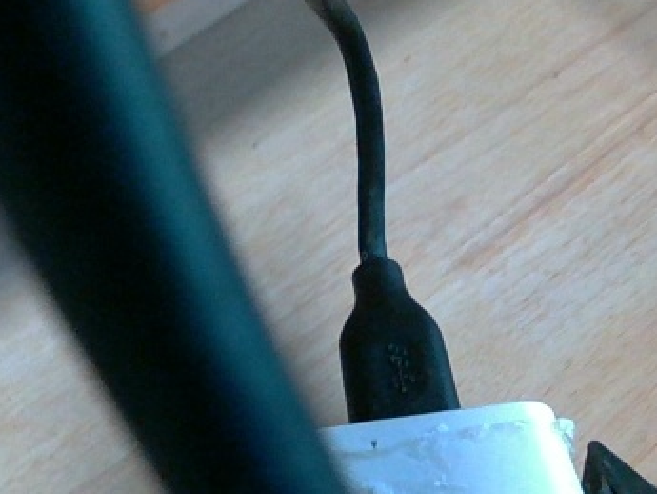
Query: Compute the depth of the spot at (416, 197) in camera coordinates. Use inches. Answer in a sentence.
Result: The spot at (416, 197) is at a depth of 10.3 in.
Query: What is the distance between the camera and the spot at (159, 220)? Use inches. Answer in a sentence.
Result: The camera sees the spot at (159, 220) at a depth of 2.6 in.
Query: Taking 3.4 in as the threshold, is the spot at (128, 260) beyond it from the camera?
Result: no
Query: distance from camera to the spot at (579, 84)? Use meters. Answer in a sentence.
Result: Measured from the camera, the spot at (579, 84) is 0.282 m away.
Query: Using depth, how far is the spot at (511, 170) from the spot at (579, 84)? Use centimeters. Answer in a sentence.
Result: The segment joining the spot at (511, 170) and the spot at (579, 84) has a length of 4.7 cm.
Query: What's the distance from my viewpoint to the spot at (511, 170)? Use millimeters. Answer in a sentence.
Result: The camera is separated from the spot at (511, 170) by 265 mm.
